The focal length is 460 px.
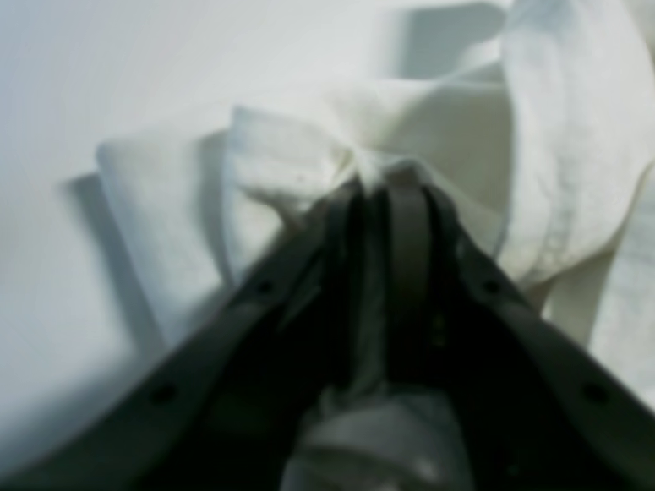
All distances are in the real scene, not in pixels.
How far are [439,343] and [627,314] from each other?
0.046 meters

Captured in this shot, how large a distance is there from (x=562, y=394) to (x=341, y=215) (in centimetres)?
5.3

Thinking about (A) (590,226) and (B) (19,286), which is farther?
(B) (19,286)

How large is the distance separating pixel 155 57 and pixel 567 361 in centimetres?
14.2

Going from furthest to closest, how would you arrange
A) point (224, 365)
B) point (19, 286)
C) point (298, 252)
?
point (19, 286) > point (298, 252) > point (224, 365)

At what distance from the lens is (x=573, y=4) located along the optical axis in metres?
0.098

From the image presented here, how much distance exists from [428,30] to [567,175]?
84mm

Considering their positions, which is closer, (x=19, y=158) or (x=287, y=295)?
(x=287, y=295)

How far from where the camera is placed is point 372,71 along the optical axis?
0.150 meters

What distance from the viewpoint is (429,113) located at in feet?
0.371

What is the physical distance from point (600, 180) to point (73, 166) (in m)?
0.142

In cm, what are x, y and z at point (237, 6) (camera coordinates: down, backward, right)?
(-7.6, -15.1, -2.8)

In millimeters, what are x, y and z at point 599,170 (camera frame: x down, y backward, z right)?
(-17, -96, 61)

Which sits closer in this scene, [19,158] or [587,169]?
[587,169]

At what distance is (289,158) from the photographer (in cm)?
10.5

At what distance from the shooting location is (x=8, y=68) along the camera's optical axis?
0.473ft

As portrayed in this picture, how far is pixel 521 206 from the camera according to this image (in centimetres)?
9.6

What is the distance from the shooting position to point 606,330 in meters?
0.096

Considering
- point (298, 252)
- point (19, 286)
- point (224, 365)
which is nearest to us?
point (224, 365)

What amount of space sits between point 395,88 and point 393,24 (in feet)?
0.179

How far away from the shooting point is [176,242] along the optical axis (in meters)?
0.111

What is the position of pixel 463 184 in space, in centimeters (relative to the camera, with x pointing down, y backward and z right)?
(-1.5, -11.2, 3.5)

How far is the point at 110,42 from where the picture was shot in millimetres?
147
